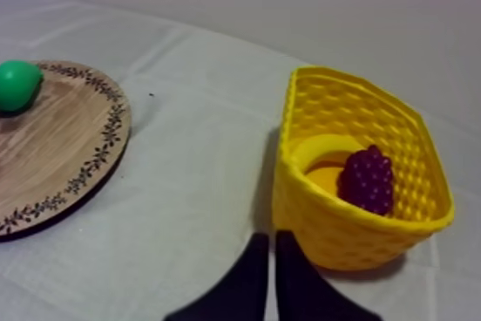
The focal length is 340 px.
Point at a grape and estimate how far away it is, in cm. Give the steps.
Position in the image: (368, 179)
Opposite edges: (338, 180), (393, 180)
Span in the image = 393 − 338 = 55 px
Real span ≈ 6.5 cm
Distance from the camera = focal length × real span ÷ span in the image = 340 × 6.5 ÷ 55 = 40.2 cm
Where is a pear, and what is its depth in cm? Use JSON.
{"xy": [15, 85], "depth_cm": 30.2}
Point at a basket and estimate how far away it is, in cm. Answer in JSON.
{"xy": [349, 232], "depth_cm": 26.2}
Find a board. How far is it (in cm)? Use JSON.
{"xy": [44, 157], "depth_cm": 29.8}
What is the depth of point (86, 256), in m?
0.25
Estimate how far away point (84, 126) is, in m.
0.35
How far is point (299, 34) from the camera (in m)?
0.61
